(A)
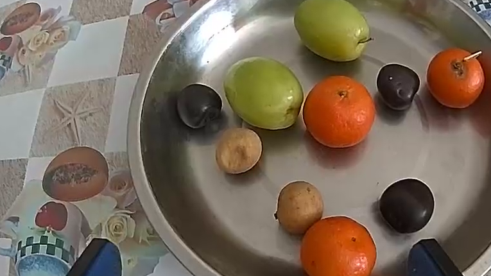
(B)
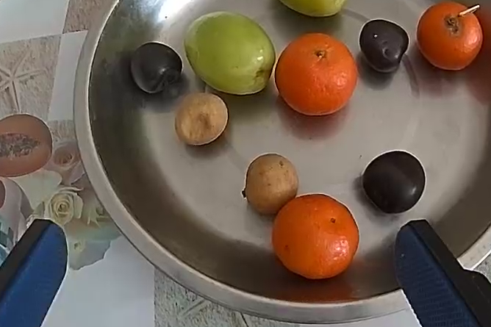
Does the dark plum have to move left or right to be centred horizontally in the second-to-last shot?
left

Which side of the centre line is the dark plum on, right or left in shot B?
right

